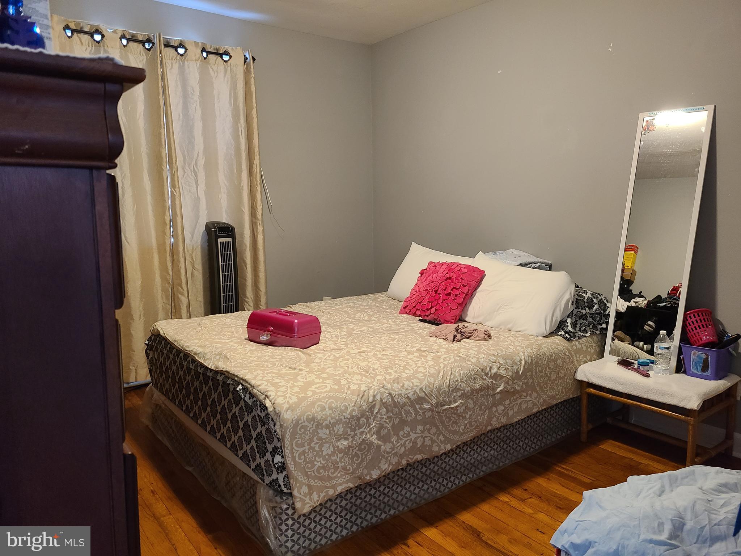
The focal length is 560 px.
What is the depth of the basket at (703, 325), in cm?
257.1
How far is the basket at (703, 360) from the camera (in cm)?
256.2
